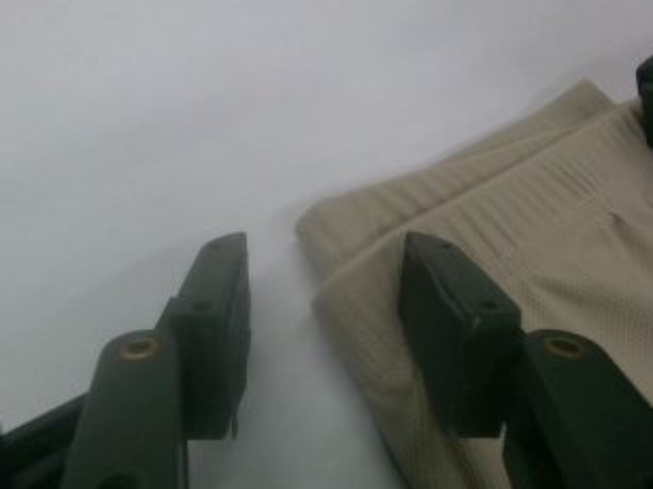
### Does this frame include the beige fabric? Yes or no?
Yes

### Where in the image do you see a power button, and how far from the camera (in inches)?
This photo doesn't show any power button.

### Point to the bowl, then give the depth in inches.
The camera can't see the bowl from here.

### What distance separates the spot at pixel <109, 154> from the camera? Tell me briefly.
It's 4.9in away.

